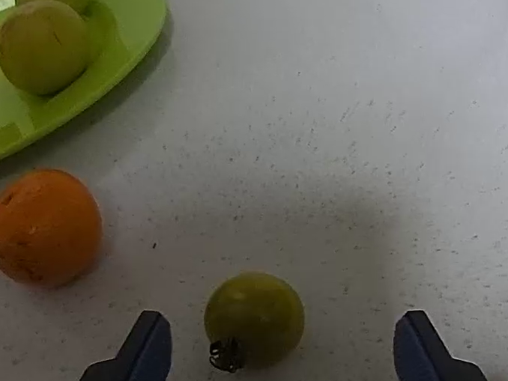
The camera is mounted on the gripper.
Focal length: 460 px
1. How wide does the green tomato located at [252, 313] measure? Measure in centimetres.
2.8 centimetres
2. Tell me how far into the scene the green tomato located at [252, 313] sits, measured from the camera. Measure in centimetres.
12.1 centimetres
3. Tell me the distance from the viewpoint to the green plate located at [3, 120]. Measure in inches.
8.2 inches
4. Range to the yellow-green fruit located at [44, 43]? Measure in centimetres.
18.8 centimetres
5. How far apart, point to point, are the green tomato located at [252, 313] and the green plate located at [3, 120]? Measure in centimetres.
17.8 centimetres
